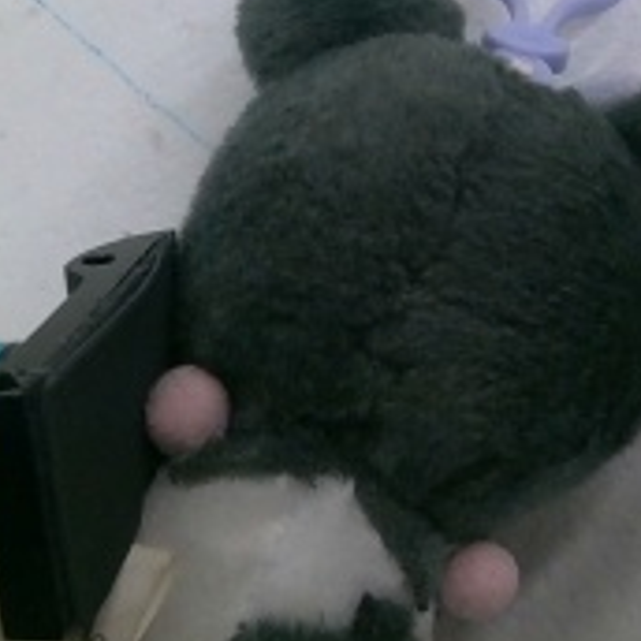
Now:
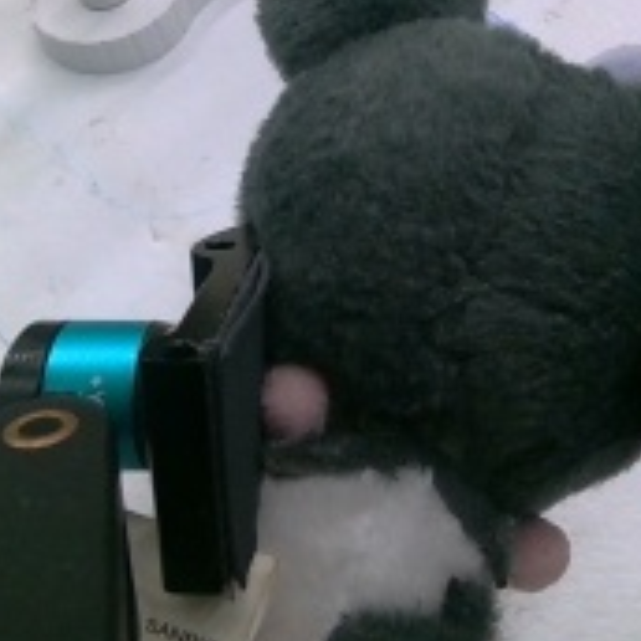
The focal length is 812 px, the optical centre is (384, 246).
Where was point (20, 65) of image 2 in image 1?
out of view
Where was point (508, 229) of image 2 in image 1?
moved
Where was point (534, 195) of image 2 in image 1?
moved
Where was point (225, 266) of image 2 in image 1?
on the gripper
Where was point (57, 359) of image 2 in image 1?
on the gripper
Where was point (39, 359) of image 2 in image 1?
on the gripper
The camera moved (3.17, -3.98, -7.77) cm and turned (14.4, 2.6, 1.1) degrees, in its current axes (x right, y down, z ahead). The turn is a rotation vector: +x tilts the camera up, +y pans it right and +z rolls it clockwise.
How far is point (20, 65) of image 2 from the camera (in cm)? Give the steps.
Match in image 1: out of view, so can't triangulate
Estimated depth ~ 29.7 cm
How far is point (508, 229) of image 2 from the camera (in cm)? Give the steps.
Match in image 1: it moved, so can't triangulate
Estimated depth ~ 8.2 cm
